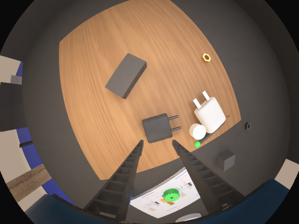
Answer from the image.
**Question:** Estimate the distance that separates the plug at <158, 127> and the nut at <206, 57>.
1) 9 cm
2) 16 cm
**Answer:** 2

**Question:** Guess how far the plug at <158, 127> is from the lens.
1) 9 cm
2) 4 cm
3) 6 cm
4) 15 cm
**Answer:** 4

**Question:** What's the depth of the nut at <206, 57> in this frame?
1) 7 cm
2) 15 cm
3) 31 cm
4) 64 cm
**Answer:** 2

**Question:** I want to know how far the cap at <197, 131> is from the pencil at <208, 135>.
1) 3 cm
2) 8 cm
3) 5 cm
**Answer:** 1

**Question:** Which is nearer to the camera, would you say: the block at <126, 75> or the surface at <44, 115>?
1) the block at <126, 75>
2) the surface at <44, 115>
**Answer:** 1

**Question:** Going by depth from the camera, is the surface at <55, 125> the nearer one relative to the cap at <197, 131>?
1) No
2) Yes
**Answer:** 1

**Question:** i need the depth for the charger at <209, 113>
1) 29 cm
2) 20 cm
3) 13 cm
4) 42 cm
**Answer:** 3

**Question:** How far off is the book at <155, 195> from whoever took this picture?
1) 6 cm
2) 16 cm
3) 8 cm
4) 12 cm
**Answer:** 2

